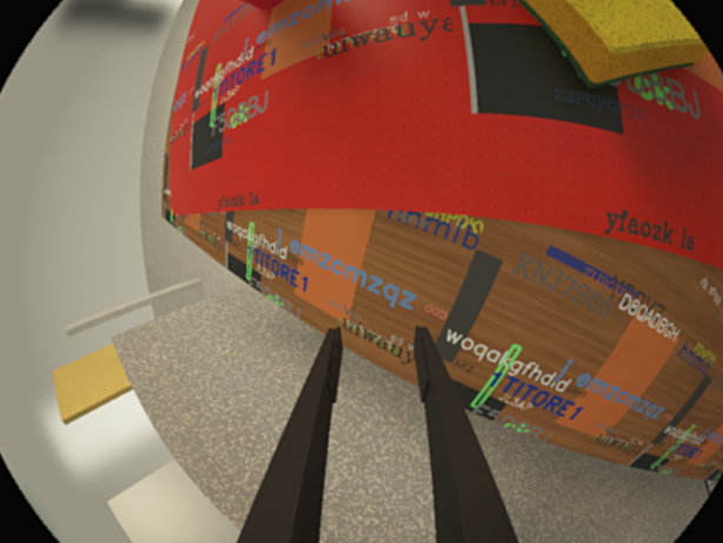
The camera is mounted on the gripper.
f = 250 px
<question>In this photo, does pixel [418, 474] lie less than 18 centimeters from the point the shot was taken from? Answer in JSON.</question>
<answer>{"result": false}</answer>
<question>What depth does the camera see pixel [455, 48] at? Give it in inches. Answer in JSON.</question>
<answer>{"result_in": 3.6}</answer>
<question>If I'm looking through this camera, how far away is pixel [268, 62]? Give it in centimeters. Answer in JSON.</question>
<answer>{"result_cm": 15.1}</answer>
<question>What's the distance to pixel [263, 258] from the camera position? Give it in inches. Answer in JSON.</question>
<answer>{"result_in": 8.0}</answer>
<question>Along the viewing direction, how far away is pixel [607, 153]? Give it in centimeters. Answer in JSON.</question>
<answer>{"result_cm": 7.1}</answer>
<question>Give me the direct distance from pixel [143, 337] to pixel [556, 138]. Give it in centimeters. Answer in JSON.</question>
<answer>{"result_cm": 57.7}</answer>
